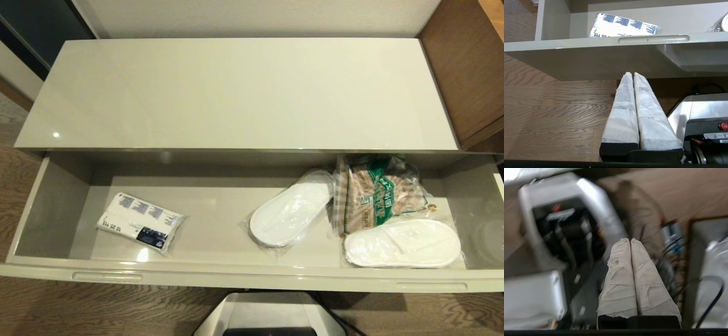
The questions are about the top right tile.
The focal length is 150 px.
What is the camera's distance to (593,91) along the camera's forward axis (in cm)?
89.2

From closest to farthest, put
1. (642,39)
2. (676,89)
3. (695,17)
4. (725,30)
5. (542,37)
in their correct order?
1. (642,39)
2. (542,37)
3. (725,30)
4. (695,17)
5. (676,89)

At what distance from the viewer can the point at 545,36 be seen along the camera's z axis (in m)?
0.37

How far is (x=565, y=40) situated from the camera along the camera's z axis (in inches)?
11.14

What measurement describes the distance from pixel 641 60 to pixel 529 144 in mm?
851

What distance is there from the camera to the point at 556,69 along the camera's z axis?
15.16 inches

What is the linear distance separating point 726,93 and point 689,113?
164 mm

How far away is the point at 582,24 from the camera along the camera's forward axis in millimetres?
534

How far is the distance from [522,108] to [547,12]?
2.415 feet

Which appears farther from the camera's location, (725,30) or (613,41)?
(725,30)

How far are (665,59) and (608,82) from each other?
590mm

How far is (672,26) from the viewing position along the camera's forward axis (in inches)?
19.61

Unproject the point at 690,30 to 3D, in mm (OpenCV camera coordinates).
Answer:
(239, -173, 489)

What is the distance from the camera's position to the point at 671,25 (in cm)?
50.0

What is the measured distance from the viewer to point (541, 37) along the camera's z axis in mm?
351

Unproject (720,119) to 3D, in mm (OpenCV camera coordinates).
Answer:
(389, 131, 555)

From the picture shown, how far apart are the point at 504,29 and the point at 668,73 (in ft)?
3.82

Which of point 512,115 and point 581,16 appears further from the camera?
point 512,115

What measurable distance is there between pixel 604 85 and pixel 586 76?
457mm

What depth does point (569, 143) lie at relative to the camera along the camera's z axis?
32.88 inches

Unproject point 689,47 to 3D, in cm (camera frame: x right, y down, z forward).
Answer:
(13.1, -6.6, 27.3)

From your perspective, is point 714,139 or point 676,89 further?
point 676,89

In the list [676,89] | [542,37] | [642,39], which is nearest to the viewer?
[642,39]
